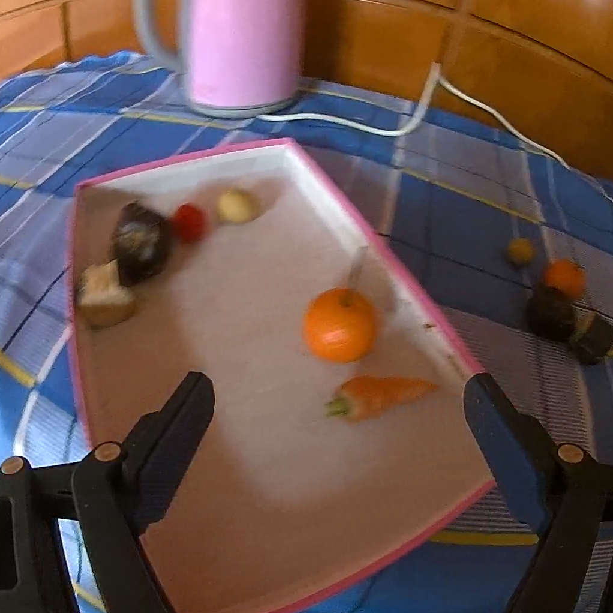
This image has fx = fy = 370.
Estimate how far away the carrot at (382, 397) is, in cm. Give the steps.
Real size ≈ 1.9 cm
Endpoints: (382, 377), (382, 414)
Apparent size = 414 - 377 = 37 px
Depth = focal length × real size / apparent size = 370 × 1.9 / 37 = 19.0 cm
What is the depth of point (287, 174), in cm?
31.1
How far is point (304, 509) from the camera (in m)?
0.145
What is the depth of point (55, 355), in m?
0.168
